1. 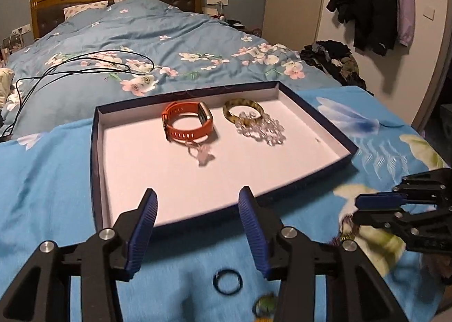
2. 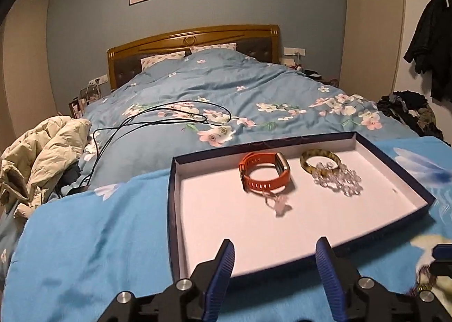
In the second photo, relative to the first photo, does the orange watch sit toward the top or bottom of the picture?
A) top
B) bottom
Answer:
B
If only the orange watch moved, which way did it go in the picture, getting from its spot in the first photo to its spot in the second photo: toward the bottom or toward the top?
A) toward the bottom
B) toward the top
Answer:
A
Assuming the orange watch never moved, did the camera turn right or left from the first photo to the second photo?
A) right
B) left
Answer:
B
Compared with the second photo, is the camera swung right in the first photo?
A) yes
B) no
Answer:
A
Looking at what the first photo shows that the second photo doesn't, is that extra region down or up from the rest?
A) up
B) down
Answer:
B
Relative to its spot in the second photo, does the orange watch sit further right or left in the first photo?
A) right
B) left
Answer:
B
